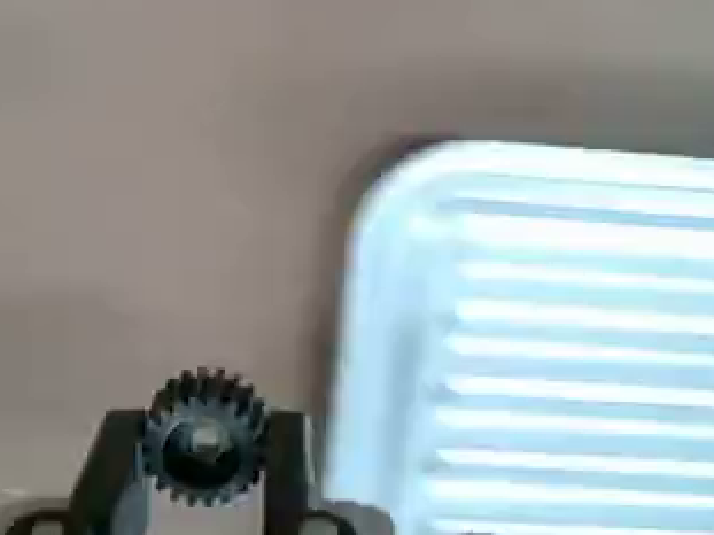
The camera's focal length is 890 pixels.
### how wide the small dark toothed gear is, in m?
0.020m

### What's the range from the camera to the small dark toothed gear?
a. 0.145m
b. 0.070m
a

